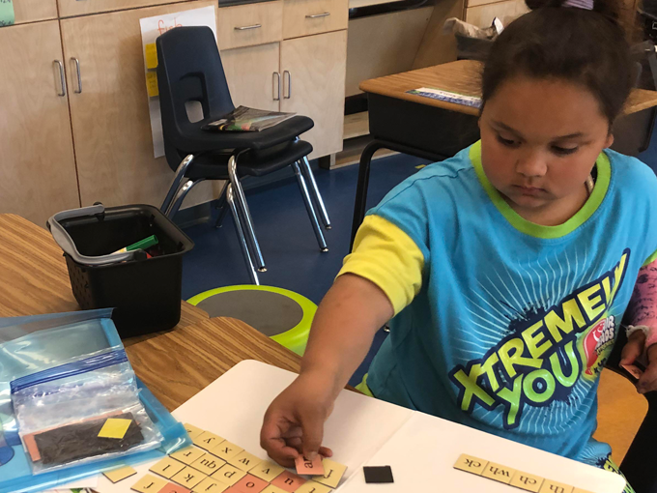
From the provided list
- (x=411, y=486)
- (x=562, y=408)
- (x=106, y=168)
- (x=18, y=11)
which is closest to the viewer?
(x=411, y=486)

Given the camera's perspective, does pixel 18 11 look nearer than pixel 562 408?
No

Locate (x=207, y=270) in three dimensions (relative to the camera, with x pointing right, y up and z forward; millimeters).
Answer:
(-435, -85, 2789)

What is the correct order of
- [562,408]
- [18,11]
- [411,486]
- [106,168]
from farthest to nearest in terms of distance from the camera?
[106,168] → [18,11] → [562,408] → [411,486]

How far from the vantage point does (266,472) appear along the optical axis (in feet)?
2.36

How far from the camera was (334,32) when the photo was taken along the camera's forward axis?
3.39m

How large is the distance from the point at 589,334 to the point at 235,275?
1870 millimetres

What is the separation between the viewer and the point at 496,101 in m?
0.88

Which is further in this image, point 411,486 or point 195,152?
point 195,152

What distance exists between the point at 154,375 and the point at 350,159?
3142 mm

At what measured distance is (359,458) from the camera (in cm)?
74

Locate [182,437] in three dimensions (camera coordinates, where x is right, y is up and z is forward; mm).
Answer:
(-145, -189, 766)

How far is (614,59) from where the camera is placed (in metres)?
0.89

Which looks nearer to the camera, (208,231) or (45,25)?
(45,25)

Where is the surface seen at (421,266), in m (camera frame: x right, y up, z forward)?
(0.11, -0.02, 0.90)

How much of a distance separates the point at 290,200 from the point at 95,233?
7.91 feet

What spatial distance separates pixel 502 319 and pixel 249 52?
2.38 meters

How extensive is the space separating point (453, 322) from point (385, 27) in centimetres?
329

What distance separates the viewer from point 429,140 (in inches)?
85.6

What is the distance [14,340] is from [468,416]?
0.55 m

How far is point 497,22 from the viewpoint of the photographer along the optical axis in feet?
9.96

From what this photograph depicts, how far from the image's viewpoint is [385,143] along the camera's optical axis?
7.48 feet

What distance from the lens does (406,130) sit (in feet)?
7.30
